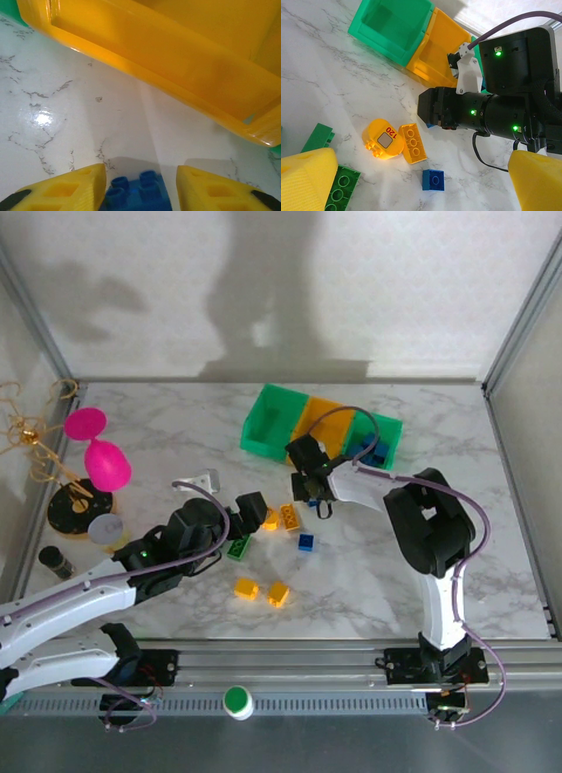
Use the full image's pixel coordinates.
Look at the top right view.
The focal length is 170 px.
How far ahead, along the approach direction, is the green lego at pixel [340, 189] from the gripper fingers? 58 mm
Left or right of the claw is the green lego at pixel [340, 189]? left
